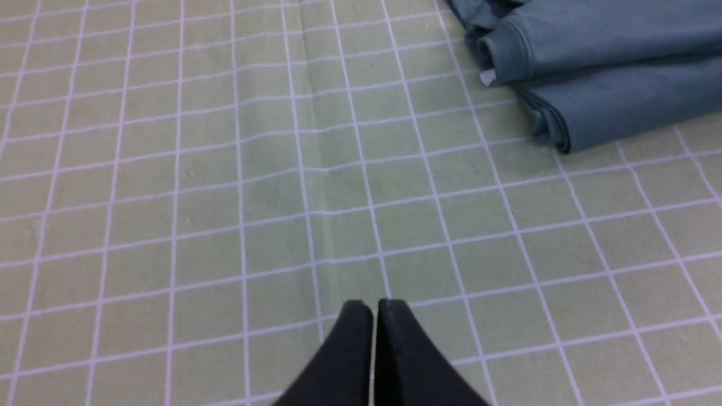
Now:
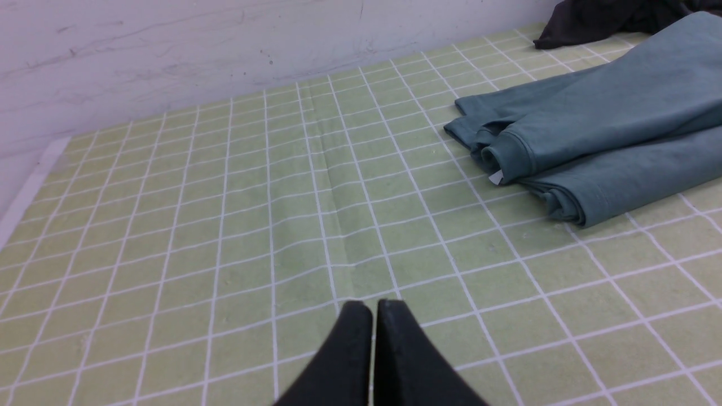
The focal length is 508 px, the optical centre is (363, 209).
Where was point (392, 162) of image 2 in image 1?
[378, 33]
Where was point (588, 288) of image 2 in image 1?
[561, 230]
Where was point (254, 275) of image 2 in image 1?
[219, 168]
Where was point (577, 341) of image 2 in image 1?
[541, 287]
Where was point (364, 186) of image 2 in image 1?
[344, 65]
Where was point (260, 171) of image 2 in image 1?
[223, 21]
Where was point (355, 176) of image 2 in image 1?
[334, 48]
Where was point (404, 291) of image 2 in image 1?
[378, 210]
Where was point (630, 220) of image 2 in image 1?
[619, 151]
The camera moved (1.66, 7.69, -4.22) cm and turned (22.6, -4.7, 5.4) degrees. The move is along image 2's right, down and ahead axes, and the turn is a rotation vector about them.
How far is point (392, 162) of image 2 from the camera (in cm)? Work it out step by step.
Same point in image 1: (378, 33)
Lens distortion: small
Corrected for the turn = (378, 33) rotated by (-22.6, 4.7, -5.4) degrees = (412, 237)
Parallax in y = 237 - 162 = 75 px
Pixels from centre = 237 - 209 = 28 px
Depth = (focal length * move down - pixels from centre * move ahead) / parallax = (508 * 7.69 - 28 * (-4.22)) / 75 = (3906.52 - (-118.16)) / 75 = 4024.68 / 75 = 53.7 cm
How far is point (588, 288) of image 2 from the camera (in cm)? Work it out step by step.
Same point in image 1: (561, 230)
Lens distortion: small
Corrected for the turn = (561, 230) rotated by (-22.6, 4.7, -5.4) degrees = (645, 426)
Parallax in y = 426 - 288 = 138 px
Pixels from centre = 426 - 209 = 217 px
Depth = (focal length * move down - pixels from centre * move ahead) / parallax = (508 * 7.69 - 217 * (-4.22)) / 138 = (3906.52 - (-915.74)) / 138 = 4822.26 / 138 = 34.9 cm
